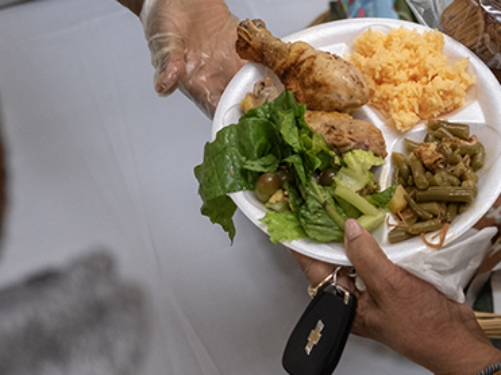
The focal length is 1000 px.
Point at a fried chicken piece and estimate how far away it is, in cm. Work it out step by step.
Location: (304, 69)
Opposite edges: (236, 31), (365, 103)
Size in the image = sqrt((365 - 236)^2 + (103 - 31)^2) = 148 px
True size ≈ 12.2 cm
Depth = focal length * true size / size in the image = 1000 * 12.2 / 148 = 82.4 cm
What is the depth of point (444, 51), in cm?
87.7
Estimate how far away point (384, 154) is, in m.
0.831
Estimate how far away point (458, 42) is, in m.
0.882
